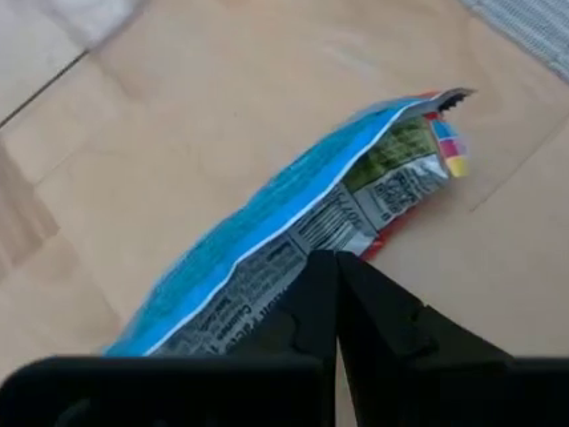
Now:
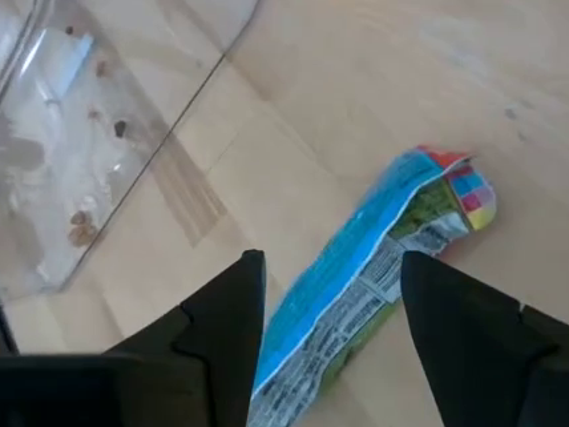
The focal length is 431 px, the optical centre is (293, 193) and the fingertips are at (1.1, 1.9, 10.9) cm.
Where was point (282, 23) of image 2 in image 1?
[164, 28]
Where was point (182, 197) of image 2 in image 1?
out of view
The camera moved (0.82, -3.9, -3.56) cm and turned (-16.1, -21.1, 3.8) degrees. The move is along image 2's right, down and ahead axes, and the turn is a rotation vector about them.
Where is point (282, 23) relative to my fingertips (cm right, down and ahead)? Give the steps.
Same point in image 1: (164, 28)
Lens distortion: small
Without the rotation = (164, 28) rotated by (16.1, 21.1, -3.8) degrees = (304, -115)
Parallax in y = -115 − 23 = -138 px
Pixels from centre = -115 − 193 = -308 px
Depth = (focal length × move down − pixels from centre × move ahead) ÷ parallax = (431 × (-3.9) − (-308) × (-3.56)) ÷ (-138) = (-1680.9 − 1096.48) ÷ (-138) = -2777.38 ÷ (-138) = 20.1 cm
Right of the camera = (x − centre x) × depth ÷ focal length = (282 − 293) × 20.1 ÷ 431 = -0.5 cm
Down from the camera = (y − centre y) × depth ÷ focal length = (23 − 193) × 20.1 ÷ 431 = -7.9 cm
Offset = (right, down, depth) − fingertips = (-0.5, -7.9, 20.1) − (1.1, 1.9, 10.9) = (-1.6, -9.8, 9.2) cm
If I closed now, would that point be between the fingertips? no
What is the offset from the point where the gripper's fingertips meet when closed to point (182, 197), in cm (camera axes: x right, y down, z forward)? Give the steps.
Same point in image 1: out of view, so can't triangulate
Depth ≈ 22.4 cm
Right of the camera = (x − centre x) × depth ÷ focal length = (182 − 293) × 22.4 ÷ 431 = -5.8 cm
Down from the camera = (y − centre y) × depth ÷ focal length = (197 − 193) × 22.4 ÷ 431 = 0.2 cm
Offset = (right, down, depth) − fingertips = (-5.8, 0.2, 22.4) − (1.1, 1.9, 10.9) = (-6.9, -1.7, 11.5) cm
If I closed now, would that point be between the fingertips? no
